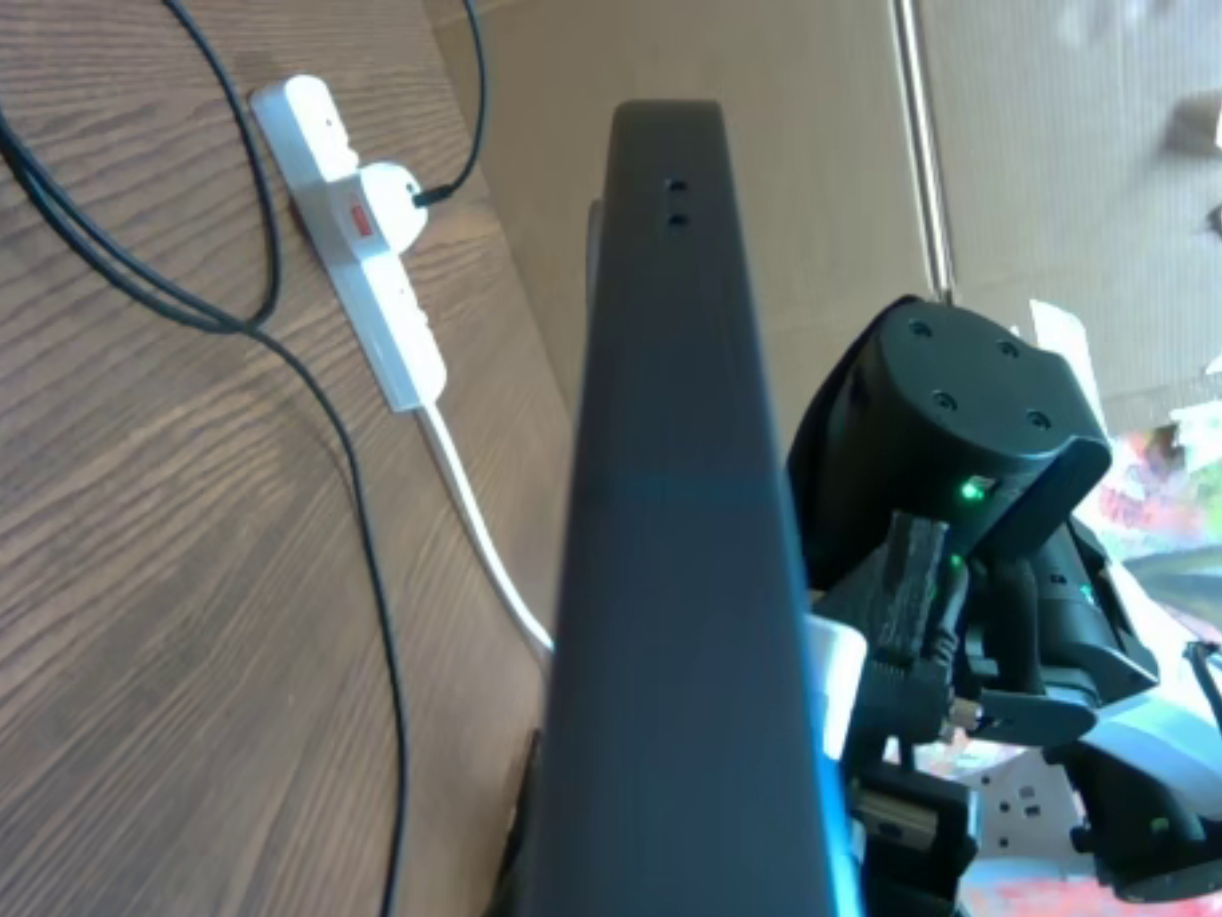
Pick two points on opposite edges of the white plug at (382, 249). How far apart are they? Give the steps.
Physical size ≈ 20.3 cm
Opposite edges: (301, 75), (444, 383)
Size in the image = √((444 − 301)² + (383 − 75)²) = 340 px
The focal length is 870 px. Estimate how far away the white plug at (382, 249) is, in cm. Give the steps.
Depth = focal length × physical size ÷ size in the image = 870 × 20.3 ÷ 340 = 51.9 cm
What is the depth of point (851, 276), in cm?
91.3
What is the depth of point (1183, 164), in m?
0.86
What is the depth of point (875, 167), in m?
0.86
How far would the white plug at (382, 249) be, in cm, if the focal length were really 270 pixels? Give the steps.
Depth = focal length × physical size ÷ size in the image = 270 × 20.3 ÷ 340 = 16.1 cm
